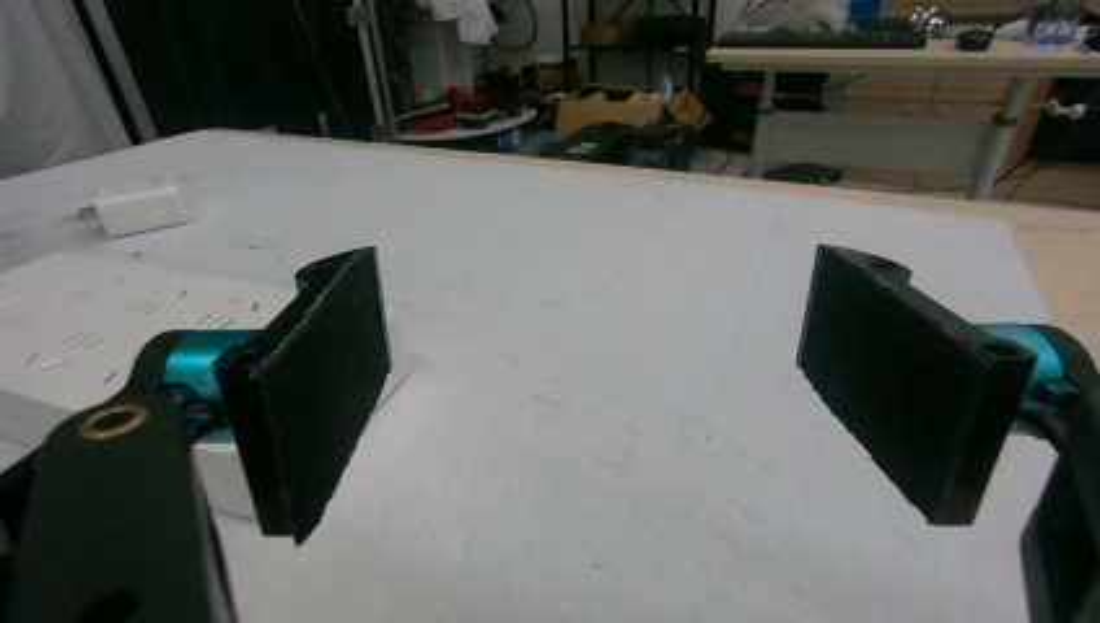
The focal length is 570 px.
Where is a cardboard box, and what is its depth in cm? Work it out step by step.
Position in the image: (600, 102)
Edges: (557, 115), (652, 100)
Size in pixels = sqrt((652 - 557)^2 + (115 - 100)^2) = 96 px
Actual size: about 46.2 cm
Distance from the camera = focal length * actual size / size in pixels = 570 * 46.2 / 96 = 274.3 cm
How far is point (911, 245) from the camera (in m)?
0.321
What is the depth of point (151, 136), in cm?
169.4
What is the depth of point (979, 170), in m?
1.549
